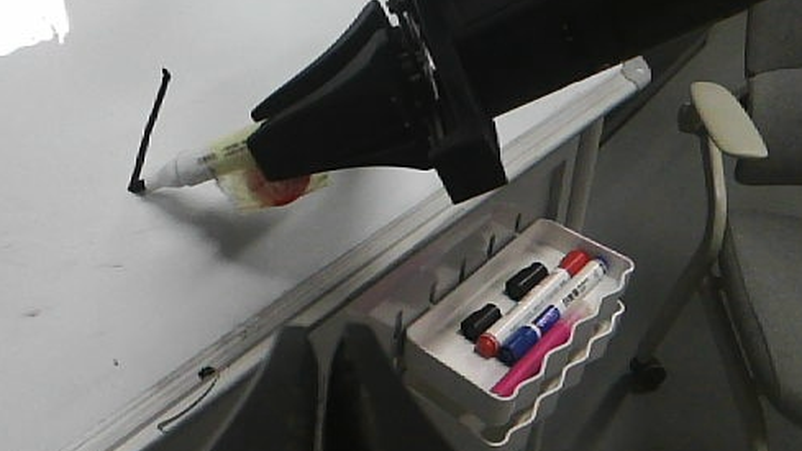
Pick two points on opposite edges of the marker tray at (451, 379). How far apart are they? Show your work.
True span ≈ 10.9 cm
Edges: (460, 285), (575, 383)
Span in pixels = √((575 − 460)² + (383 − 285)²) = 151 px
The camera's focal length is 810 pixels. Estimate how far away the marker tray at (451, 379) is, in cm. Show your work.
Distance from the camera = focal length × true span / span in pixels = 810 × 10.9 / 151 = 58.5 cm
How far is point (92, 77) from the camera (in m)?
0.35
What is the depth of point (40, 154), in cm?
32.7
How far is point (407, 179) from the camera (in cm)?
43.2
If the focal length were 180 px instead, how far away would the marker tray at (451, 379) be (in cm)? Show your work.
Distance from the camera = focal length × true span / span in pixels = 180 × 10.9 / 151 = 13.0 cm
